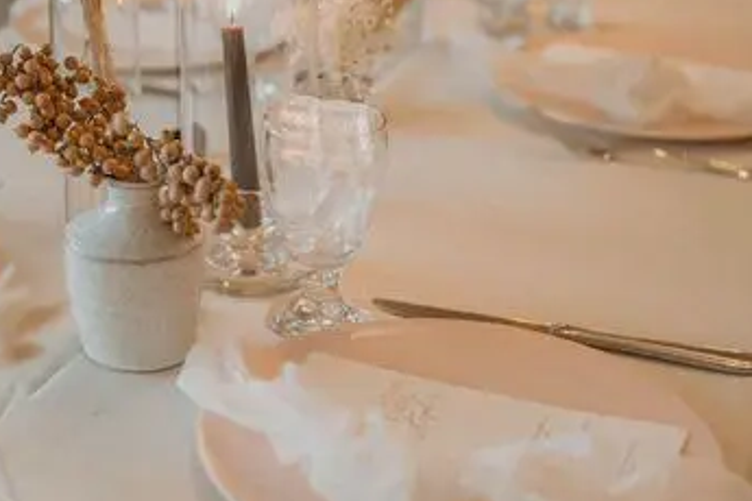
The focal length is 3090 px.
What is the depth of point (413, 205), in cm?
180.6
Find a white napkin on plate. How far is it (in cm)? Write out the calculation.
Pixel: (426, 441)
Edges: (182, 388), (674, 484)
Size in the image = sqrt((674 - 182)^2 + (484 - 388)^2) = 501 px
True size ≈ 22.9 cm
Depth = focal length * true size / size in the image = 3090 * 22.9 / 501 = 141.2 cm
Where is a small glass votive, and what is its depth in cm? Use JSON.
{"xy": [243, 70], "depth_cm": 167.0}
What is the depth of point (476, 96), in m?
2.017
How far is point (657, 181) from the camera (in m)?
1.845
